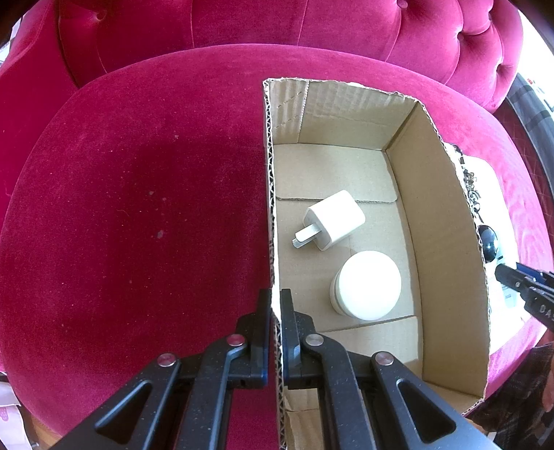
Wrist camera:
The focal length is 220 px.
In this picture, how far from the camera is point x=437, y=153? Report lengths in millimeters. Approximately 119 millimeters.
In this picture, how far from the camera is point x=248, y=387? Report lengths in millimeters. Approximately 60 millimeters.
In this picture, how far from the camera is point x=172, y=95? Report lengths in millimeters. Approximately 207 millimeters.
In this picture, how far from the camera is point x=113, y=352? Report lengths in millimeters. Approximately 110 millimeters.
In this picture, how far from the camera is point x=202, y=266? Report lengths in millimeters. Approximately 141 millimeters.
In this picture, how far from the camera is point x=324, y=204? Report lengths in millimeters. Approximately 133 millimeters.
